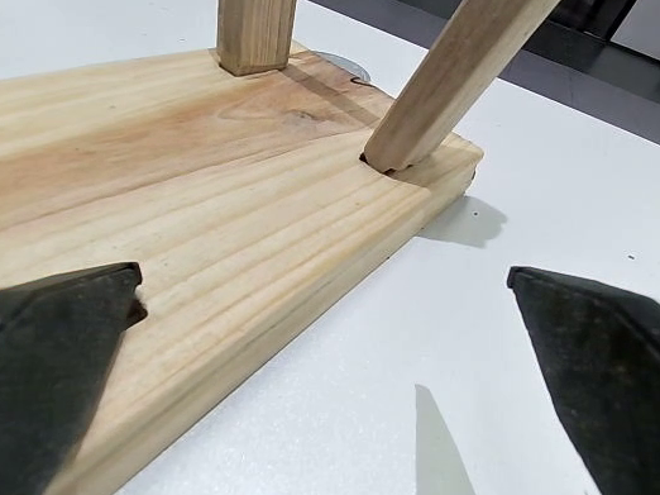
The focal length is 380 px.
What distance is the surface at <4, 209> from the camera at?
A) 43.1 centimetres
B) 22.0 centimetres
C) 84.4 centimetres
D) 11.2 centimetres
D

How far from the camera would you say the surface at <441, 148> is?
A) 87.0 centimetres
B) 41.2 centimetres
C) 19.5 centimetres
C

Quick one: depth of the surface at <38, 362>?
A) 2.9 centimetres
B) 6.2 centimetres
B

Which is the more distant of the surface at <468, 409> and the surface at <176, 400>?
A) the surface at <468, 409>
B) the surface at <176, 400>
A

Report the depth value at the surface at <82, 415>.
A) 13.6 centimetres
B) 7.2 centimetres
B

